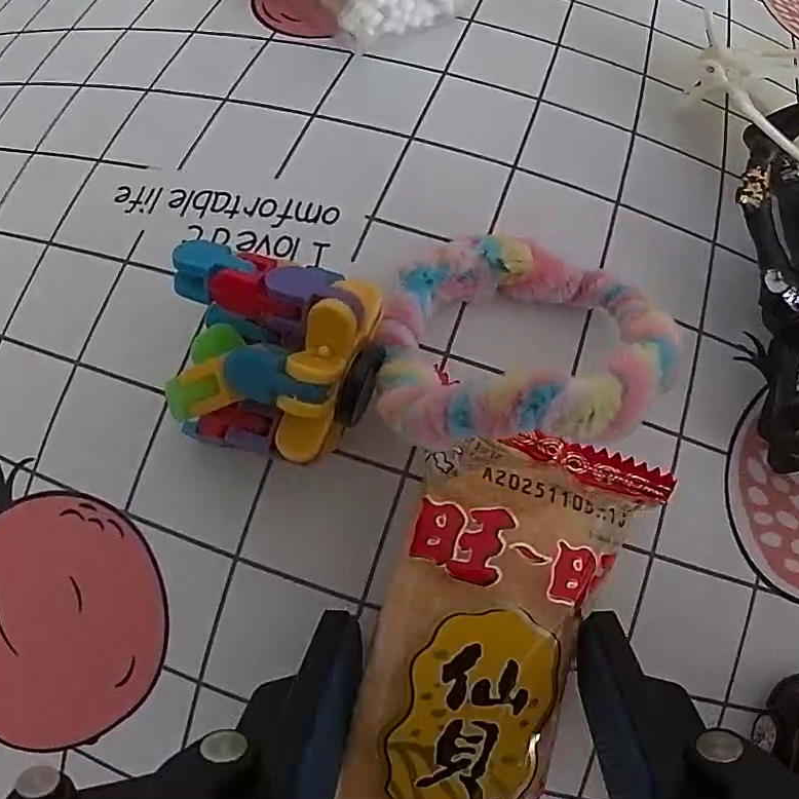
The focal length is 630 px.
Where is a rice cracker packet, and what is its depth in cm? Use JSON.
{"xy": [520, 524], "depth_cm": 11.3}
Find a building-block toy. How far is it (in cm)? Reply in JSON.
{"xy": [280, 367], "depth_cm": 11.6}
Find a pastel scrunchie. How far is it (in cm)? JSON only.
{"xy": [588, 408], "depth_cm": 12.4}
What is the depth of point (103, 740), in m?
0.120
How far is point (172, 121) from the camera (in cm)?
15.3
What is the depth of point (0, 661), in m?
0.121
